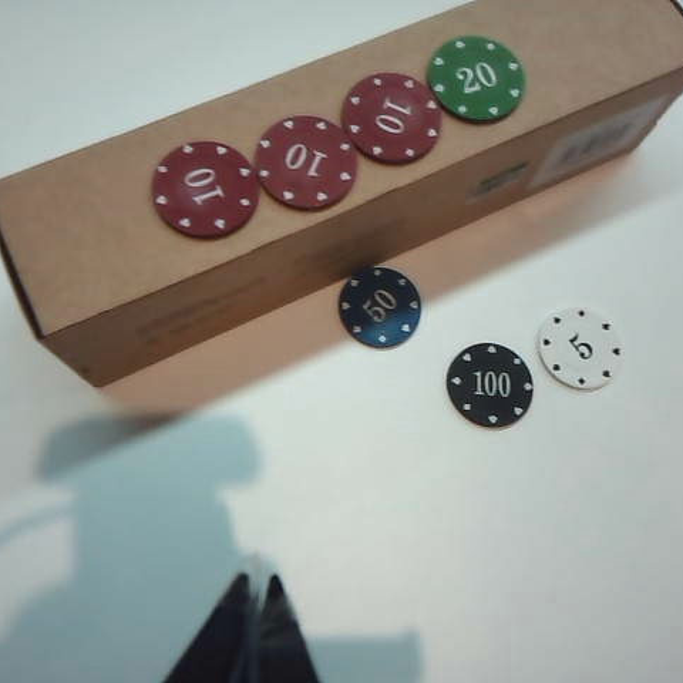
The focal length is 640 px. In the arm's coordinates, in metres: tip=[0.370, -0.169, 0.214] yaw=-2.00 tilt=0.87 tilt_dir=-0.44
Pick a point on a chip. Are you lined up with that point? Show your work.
Chip: pixel (474, 74)
Spot straight below the gripper: (288, 593)
Error right in the picture ≈ 0.068 m
Error up in the picture ≈ 0.194 m
Picture right, in the arm's axes = (cos(yaw), sin(yaw)) = (cos(-2.00), sin(-2.00)) = (-0.416, -0.909)
Picture up, in the arm's axes = (-sin(yaw), cos(yaw)) = (0.909, -0.416)
Move = error right × picture right + error up × picture up = 0.068 × (-0.416, -0.909) + 0.194 × (0.909, -0.416) = (0.148, -0.143) m
Target = tip + move = (0.370, -0.169) + (0.148, -0.143) = (0.518, -0.312) m
Length of the move = √(0.148² + (-0.143)²) = 0.206 m
Lined up (within 0.02 m)? 0.206 ≥ 0.02, so no
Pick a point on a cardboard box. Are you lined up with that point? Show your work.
Cardboard box: pixel (117, 290)
Spot straight below the gripper: (288, 593)
Error right in the picture ≈ -0.061 m
Error up in the picture ≈ 0.098 m
Picture right, in the arm's axes = (cos(yaw), sin(yaw)) = (cos(-2.00), sin(-2.00)) = (-0.416, -0.909)
Picture up, in the arm's axes = (-sin(yaw), cos(yaw)) = (0.909, -0.416)
Move = error right × picture right + error up × picture up = -0.061 × (-0.416, -0.909) + 0.098 × (0.909, -0.416) = (0.114, 0.015) m
Target = tip + move = (0.370, -0.169) + (0.114, 0.015) = (0.484, -0.154) m
Length of the move = √(0.114² + 0.015²) = 0.115 m
Lined up (within 0.02 m)? 0.115 ≥ 0.02, so no
